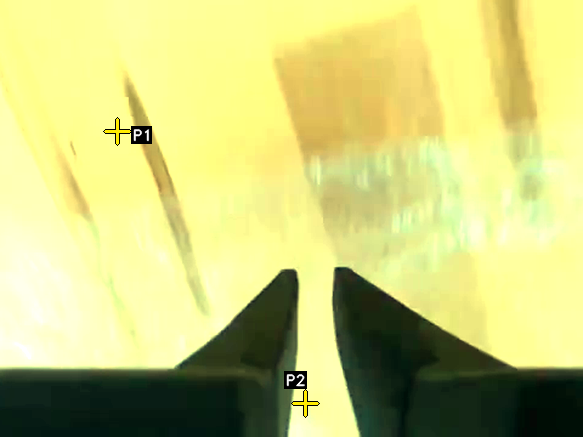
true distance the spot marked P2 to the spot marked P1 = 115 mm
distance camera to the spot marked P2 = 143 mm
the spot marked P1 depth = 127 mm
